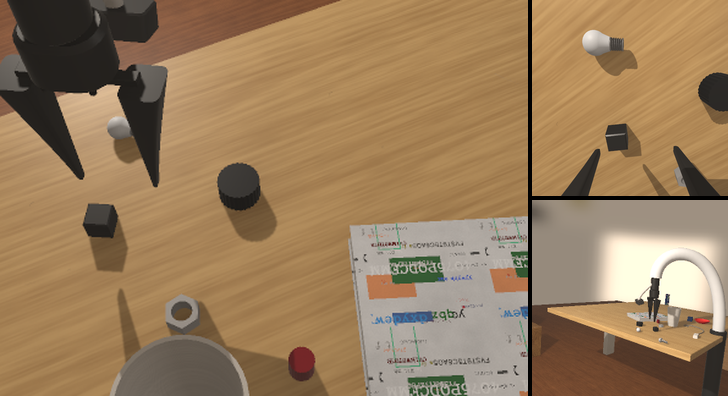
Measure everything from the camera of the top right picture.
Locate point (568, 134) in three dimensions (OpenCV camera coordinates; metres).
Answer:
(-0.075, 0.045, 0.164)

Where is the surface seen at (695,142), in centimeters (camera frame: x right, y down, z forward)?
(8.8, 6.0, 16.8)

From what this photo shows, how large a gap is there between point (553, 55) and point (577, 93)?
4.3 cm

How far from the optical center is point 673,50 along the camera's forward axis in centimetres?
13.0

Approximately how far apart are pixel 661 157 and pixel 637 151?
1.40 inches

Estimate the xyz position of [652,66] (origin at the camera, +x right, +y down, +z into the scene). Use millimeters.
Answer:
(24, -33, 135)

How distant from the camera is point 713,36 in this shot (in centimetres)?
12.5

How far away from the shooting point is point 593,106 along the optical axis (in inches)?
5.96

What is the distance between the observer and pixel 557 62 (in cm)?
13.5

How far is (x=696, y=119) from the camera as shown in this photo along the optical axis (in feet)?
0.513

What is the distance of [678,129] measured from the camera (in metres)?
0.161

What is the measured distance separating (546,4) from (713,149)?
248 millimetres

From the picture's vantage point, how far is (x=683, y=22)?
12.1cm

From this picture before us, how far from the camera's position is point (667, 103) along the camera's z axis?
0.491 ft

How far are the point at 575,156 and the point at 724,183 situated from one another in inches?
8.96

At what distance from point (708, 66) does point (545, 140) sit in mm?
211

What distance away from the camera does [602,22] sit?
122 millimetres
